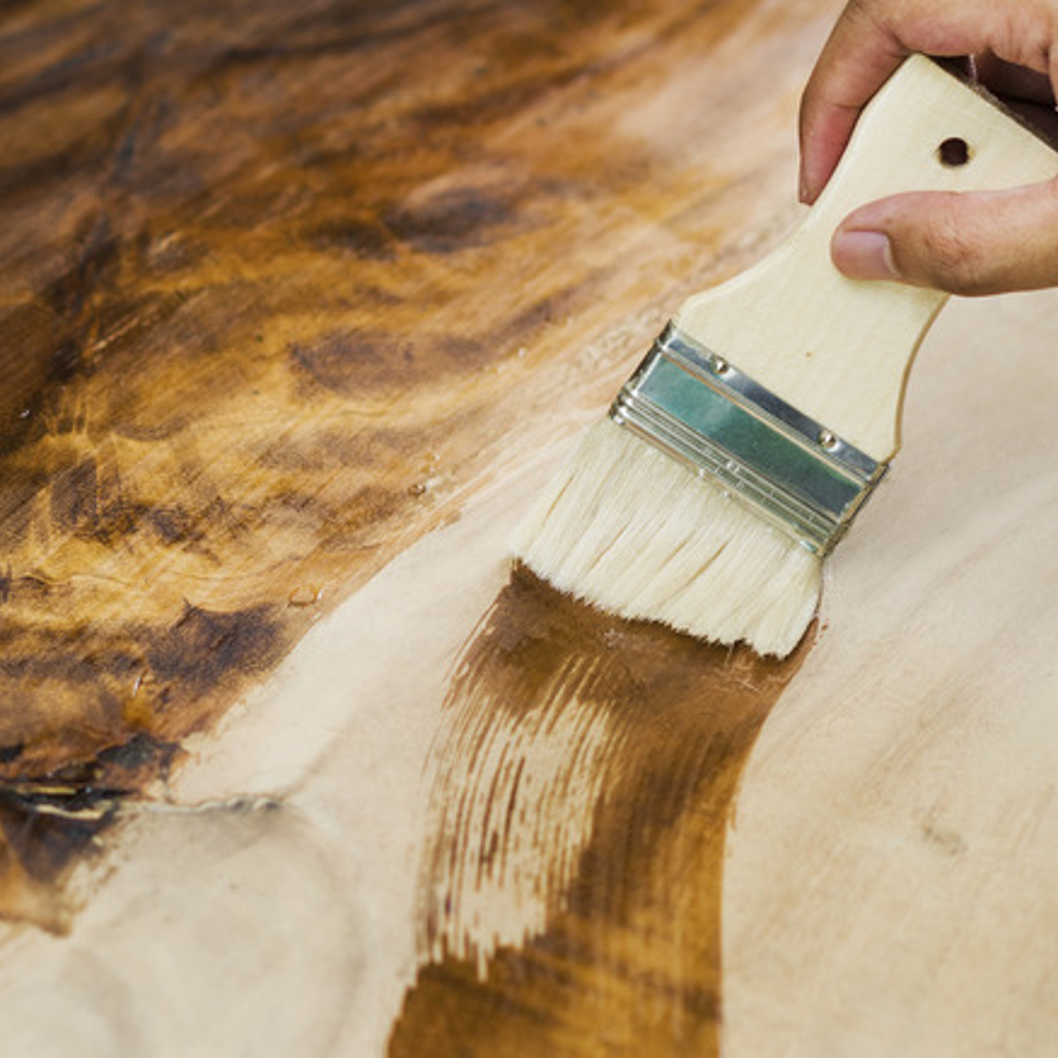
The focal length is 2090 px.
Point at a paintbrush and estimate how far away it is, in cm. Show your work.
Location: (769, 399)
Opposite edges: (619, 612), (981, 90)
Size in pixels = √((981 - 619)² + (612 - 90)²) = 635 px
Actual size ≈ 16.0 cm
Depth = focal length × actual size / size in pixels = 2090 × 16.0 / 635 = 52.7 cm
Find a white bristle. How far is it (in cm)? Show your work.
Location: (667, 547)
Opposite edges: (544, 493), (812, 612)
Size in pixels = √((812 - 544)² + (612 - 493)²) = 293 px
Actual size ≈ 7.5 cm
Depth = focal length × actual size / size in pixels = 2090 × 7.5 / 293 = 53.5 cm
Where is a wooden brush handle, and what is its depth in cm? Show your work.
Location: (841, 312)
Opposite edges: (779, 394), (977, 90)
Size in pixels = √((977 - 779)² + (394 - 90)²) = 363 px
Actual size ≈ 9.1 cm
Depth = focal length × actual size / size in pixels = 2090 × 9.1 / 363 = 52.4 cm
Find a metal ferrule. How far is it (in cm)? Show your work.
Location: (747, 440)
Opposite edges: (638, 368), (856, 513)
Size in pixels = √((856 - 638)² + (513 - 368)²) = 262 px
Actual size ≈ 6.6 cm
Depth = focal length × actual size / size in pixels = 2090 × 6.6 / 262 = 52.6 cm
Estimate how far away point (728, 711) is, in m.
0.515
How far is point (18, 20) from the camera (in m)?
0.696
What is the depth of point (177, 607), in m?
0.523
